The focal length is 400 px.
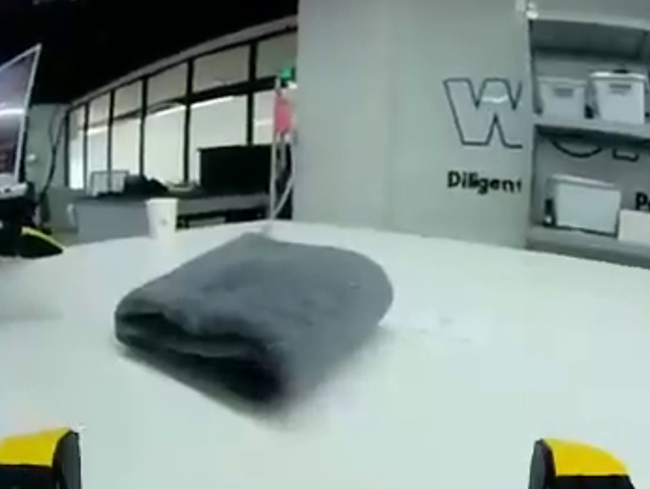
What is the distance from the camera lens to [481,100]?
238.4 centimetres

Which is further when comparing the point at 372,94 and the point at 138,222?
the point at 372,94

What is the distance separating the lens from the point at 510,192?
236.8cm

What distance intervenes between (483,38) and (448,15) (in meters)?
0.31

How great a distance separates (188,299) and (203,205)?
243.9cm

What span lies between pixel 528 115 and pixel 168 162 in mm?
4416

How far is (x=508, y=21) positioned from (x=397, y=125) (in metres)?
1.12

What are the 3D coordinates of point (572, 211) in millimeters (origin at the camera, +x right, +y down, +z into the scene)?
(1335, -186, 1843)

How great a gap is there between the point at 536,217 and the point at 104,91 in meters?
6.13

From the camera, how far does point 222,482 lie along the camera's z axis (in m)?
0.15

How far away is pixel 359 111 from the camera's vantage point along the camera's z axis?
2.75 m

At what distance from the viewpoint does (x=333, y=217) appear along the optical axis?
9.698 feet

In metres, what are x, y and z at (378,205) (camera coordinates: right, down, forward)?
(0.383, -0.274, 2.814)

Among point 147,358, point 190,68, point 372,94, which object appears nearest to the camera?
point 147,358

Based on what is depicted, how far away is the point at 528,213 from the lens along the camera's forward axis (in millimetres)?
1789

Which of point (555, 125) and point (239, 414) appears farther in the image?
point (555, 125)

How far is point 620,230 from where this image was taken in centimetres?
165.9

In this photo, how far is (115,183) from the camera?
3.17 m

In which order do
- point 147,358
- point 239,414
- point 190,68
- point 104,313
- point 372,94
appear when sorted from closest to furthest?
point 239,414 < point 147,358 < point 104,313 < point 372,94 < point 190,68

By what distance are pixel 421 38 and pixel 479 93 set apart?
0.57m

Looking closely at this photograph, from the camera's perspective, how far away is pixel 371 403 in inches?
9.18

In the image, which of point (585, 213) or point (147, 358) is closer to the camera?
point (147, 358)

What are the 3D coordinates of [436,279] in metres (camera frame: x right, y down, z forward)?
(0.162, 0.049, 0.558)
